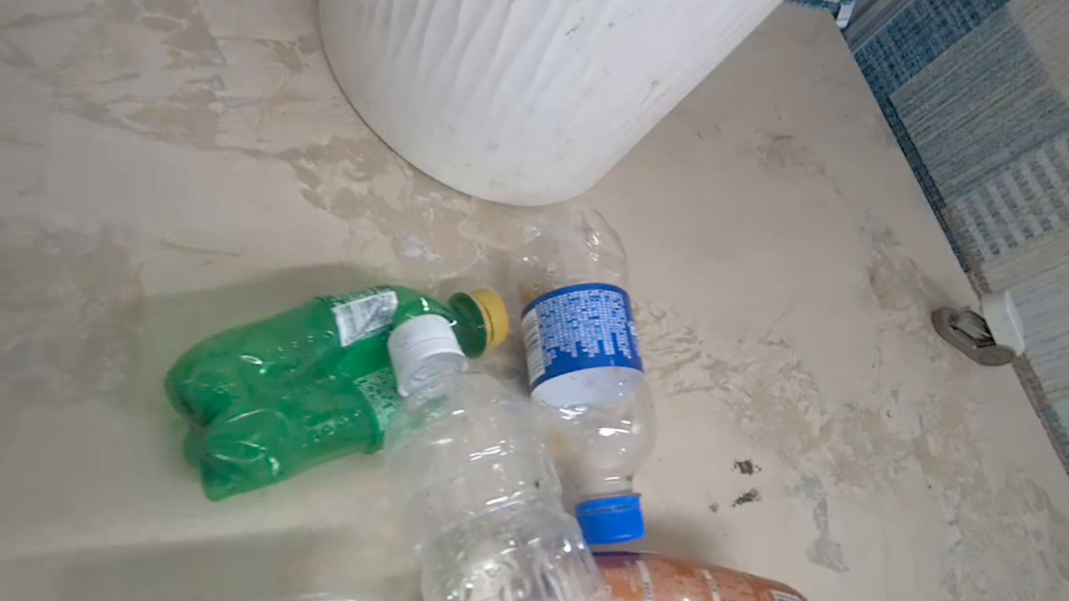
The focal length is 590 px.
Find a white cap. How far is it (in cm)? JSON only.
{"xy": [426, 338], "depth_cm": 25.3}
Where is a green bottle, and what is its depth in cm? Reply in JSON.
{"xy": [286, 396], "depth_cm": 22.9}
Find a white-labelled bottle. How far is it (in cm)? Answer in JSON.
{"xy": [589, 389], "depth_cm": 28.6}
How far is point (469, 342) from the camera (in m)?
0.30
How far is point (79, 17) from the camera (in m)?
0.30
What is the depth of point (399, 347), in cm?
25.6
